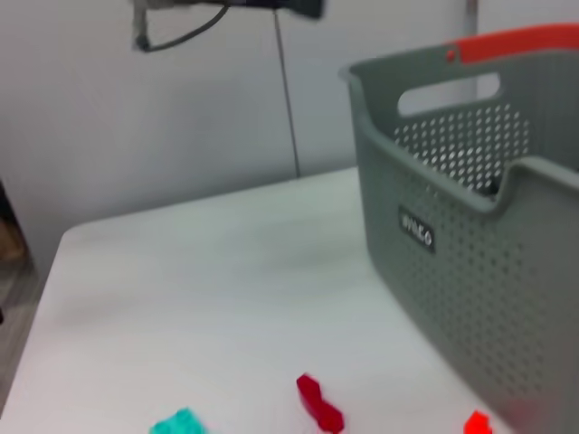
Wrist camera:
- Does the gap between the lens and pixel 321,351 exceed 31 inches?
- No.
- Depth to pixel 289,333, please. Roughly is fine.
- 18 inches.
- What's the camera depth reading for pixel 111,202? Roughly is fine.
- 30 inches.
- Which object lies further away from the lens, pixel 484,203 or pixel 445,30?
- Pixel 445,30.
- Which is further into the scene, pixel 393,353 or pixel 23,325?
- Pixel 23,325.
